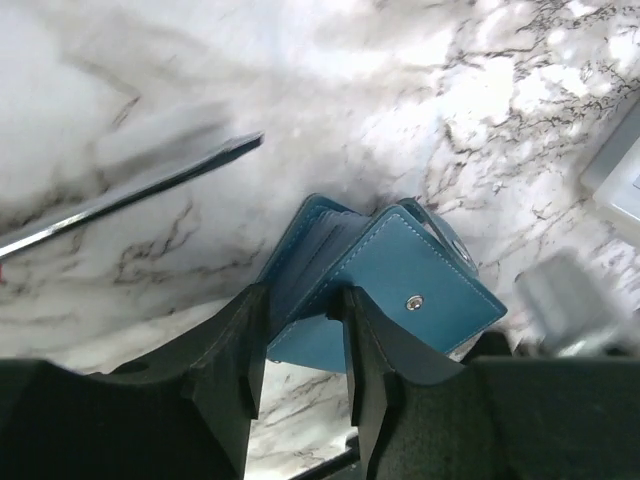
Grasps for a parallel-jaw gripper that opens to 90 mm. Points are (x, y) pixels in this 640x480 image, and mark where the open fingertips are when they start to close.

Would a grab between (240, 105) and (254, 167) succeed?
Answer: Yes

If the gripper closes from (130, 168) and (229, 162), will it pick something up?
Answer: No

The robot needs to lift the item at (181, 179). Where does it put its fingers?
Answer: [[157, 121], [203, 202]]

